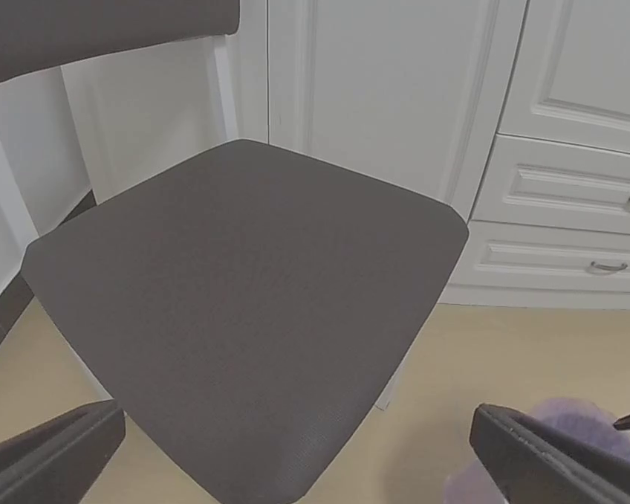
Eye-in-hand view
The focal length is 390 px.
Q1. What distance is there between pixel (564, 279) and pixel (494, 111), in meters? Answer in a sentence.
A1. Taking depth into account, pixel (564, 279) and pixel (494, 111) are 0.487 m apart.

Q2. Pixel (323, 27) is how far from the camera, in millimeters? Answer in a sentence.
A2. The estimated depth of pixel (323, 27) from the camera is 531 mm.

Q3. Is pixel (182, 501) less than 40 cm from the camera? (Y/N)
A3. N.

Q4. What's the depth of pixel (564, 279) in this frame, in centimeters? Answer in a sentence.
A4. The z-distance from the camera to pixel (564, 279) is 83.9 cm.

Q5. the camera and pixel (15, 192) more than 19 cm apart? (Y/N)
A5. Y.

